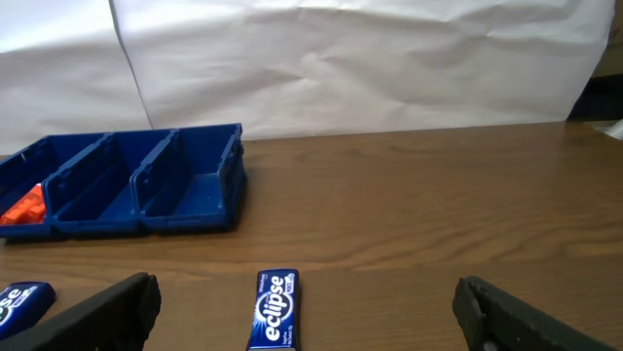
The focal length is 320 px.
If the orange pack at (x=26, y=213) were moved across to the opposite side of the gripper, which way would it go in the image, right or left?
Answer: Right.
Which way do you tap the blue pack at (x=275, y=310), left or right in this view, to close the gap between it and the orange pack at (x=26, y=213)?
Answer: Left.
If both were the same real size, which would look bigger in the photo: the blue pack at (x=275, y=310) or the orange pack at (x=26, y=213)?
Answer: The blue pack.
